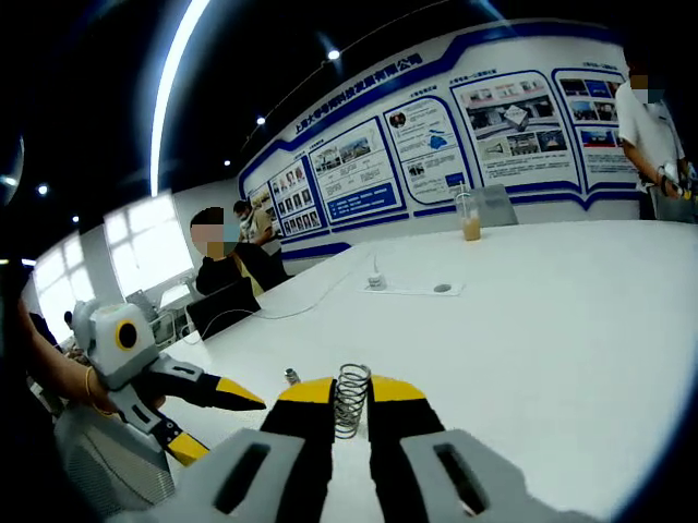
Please report the distance between the lens and the surface at (518, 167). Roughly is fine. Answer: about 143 cm
the depth at the surface at (279, 291)? Roughly is fine. Answer: about 84 cm
how far is the surface at (518, 167) from the surface at (396, 399) in real life
Roughly is fine. Answer: about 215 cm
How far are the surface at (229, 181) and the surface at (279, 291) from each other? Roughly is fine. Answer: about 479 cm
